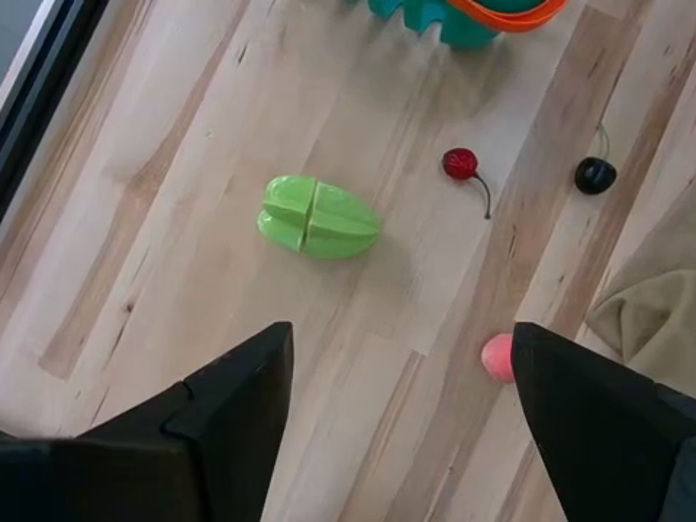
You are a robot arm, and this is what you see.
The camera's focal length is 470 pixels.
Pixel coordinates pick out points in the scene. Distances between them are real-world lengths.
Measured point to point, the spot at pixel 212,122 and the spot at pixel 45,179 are 127 mm apart.
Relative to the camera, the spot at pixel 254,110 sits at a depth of 339 mm.
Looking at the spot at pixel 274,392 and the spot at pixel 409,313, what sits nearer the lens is the spot at pixel 274,392.
